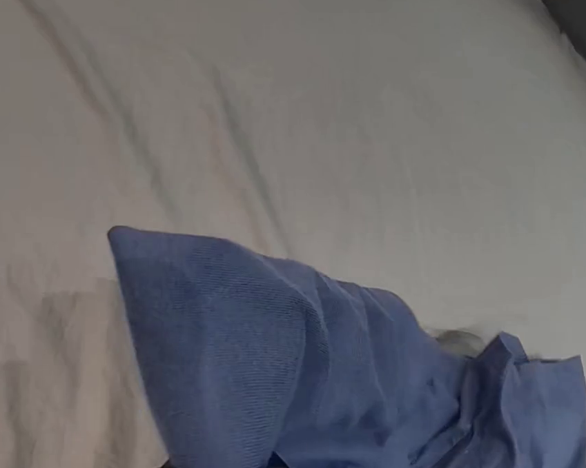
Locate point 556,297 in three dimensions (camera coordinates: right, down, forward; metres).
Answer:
(0.312, 0.063, 0.397)

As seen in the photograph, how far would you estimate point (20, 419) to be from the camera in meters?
0.172

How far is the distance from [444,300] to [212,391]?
10.81 inches

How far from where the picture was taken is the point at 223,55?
355mm

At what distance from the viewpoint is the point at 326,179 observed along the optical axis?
329 millimetres

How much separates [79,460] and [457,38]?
740 millimetres

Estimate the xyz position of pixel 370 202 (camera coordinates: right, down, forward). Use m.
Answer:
(0.067, -0.027, 0.336)

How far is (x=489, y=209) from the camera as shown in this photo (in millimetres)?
404

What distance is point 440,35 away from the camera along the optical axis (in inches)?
22.24

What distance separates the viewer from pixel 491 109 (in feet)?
1.689

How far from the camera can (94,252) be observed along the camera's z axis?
9.12 inches

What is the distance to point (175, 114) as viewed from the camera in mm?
302

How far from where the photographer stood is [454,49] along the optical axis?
1.837 feet

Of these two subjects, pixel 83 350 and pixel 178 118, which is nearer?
pixel 83 350

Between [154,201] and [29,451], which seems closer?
[29,451]

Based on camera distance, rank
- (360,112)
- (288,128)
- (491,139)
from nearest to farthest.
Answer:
1. (288,128)
2. (360,112)
3. (491,139)

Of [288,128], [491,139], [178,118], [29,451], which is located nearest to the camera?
[29,451]

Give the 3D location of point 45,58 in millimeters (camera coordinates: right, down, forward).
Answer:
(-212, -167, 284)

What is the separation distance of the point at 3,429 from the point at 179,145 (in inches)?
9.29

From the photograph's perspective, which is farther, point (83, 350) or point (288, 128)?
point (288, 128)

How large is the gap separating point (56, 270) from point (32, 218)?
44 mm

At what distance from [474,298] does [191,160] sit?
27.3 centimetres

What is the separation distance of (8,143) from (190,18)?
0.229 metres
